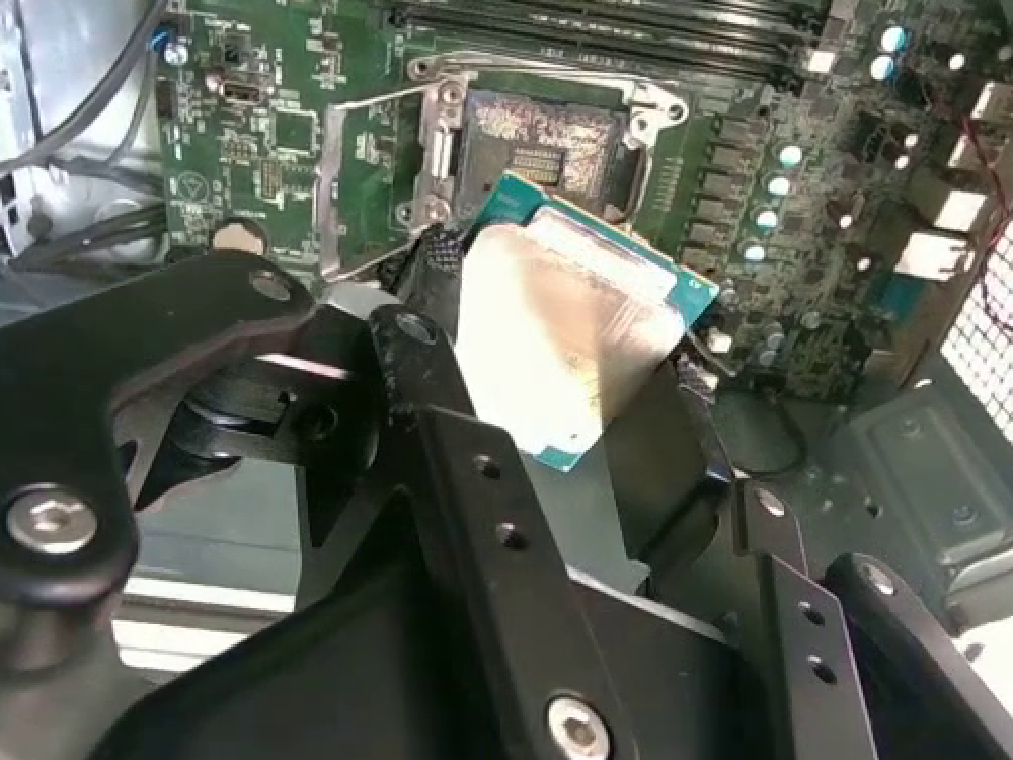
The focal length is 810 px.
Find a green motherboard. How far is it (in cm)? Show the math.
Pixel: (724, 71)
Edges: (165, 149), (934, 149)
Size in the image = 934 - 165 = 769 px
Physical size ≈ 29.0 cm
Depth = focal length * physical size / size in the image = 810 * 29.0 / 769 = 30.5 cm
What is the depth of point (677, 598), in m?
0.110
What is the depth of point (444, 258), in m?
0.137
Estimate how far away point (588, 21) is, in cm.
27.5
